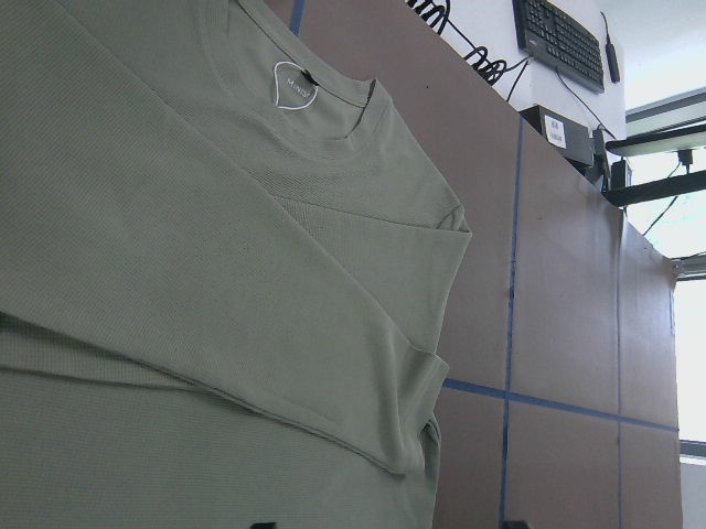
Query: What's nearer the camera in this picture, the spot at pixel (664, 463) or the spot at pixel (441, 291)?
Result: spot at pixel (441, 291)
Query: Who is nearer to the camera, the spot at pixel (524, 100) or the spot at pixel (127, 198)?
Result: spot at pixel (127, 198)
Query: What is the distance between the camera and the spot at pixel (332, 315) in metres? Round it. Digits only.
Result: 0.44
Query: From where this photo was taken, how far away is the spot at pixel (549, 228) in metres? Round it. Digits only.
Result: 0.78
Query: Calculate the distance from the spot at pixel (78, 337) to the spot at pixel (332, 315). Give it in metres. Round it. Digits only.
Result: 0.20
